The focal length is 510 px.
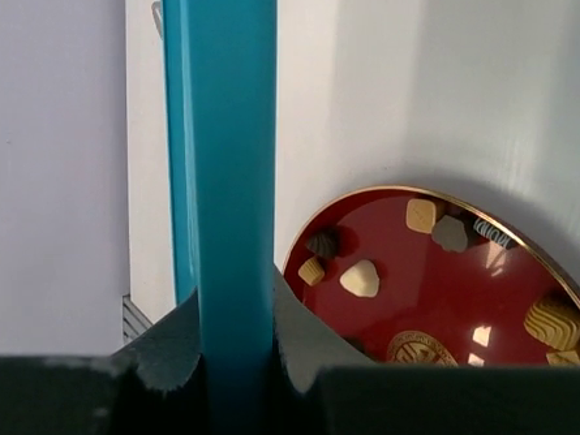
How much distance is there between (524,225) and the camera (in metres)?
0.327

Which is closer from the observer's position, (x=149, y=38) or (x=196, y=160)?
(x=196, y=160)

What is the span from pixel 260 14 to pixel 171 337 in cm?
5.2

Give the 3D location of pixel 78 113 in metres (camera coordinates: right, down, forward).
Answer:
(-0.321, -0.158, 0.749)

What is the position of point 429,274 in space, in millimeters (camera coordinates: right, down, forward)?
(102, 41, 385)

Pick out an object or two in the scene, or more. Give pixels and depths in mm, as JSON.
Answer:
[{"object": "lid", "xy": [226, 85], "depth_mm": 66}]

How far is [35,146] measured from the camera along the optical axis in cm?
72.2

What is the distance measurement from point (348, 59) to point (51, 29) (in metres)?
0.489

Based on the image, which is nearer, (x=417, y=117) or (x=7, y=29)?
(x=417, y=117)

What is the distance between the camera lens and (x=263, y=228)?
7.5 centimetres

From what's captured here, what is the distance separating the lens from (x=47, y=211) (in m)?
0.766

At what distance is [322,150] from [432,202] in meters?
0.126

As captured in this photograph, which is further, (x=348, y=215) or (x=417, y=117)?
(x=348, y=215)

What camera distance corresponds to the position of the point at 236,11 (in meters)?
0.063

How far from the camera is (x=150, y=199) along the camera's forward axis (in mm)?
745

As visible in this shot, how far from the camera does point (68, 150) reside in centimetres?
75.7

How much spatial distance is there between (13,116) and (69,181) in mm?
130

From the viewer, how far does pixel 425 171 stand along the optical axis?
375 mm
